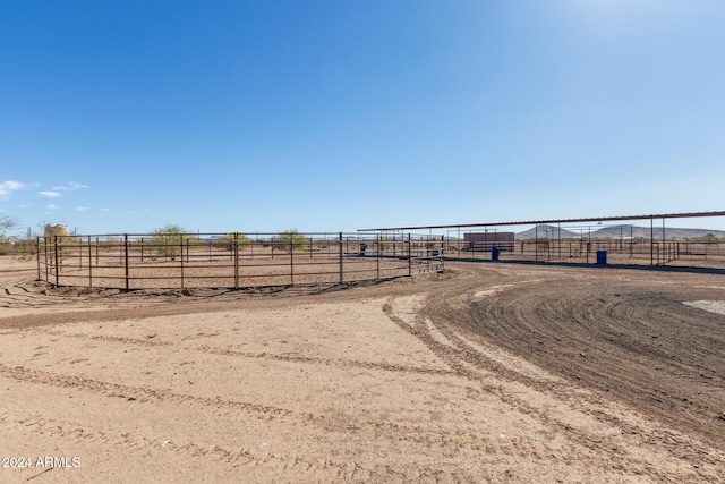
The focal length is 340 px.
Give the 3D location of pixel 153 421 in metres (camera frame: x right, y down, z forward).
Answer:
(-1.98, 1.70, 3.25)

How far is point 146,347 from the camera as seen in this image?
18.2 ft

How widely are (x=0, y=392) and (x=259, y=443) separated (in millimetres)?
3340

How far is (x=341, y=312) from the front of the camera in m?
8.20

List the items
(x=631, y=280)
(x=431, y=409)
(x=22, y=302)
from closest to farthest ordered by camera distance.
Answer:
(x=431, y=409) → (x=22, y=302) → (x=631, y=280)

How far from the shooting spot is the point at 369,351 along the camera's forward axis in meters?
5.34

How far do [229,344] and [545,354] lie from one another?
5.00 metres

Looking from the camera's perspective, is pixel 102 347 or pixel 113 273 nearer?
pixel 102 347

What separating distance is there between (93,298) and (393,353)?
384 inches

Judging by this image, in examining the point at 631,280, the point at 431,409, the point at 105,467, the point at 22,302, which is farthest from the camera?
the point at 631,280

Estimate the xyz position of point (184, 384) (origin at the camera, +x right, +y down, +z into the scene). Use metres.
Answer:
(-2.13, 1.70, 4.09)

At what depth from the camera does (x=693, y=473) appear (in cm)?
249

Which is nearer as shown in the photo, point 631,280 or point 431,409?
point 431,409

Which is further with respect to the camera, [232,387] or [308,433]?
[232,387]

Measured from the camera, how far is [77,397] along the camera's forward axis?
3.76 m

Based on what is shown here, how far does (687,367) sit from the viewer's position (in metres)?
4.56

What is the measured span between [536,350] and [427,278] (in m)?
9.32

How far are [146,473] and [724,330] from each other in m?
8.99

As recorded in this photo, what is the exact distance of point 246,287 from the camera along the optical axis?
11445 mm

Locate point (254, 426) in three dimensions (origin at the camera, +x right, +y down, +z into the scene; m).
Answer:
(-1.00, 1.70, 3.16)

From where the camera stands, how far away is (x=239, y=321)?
7219mm

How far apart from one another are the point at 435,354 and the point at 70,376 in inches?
192

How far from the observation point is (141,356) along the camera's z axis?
512cm
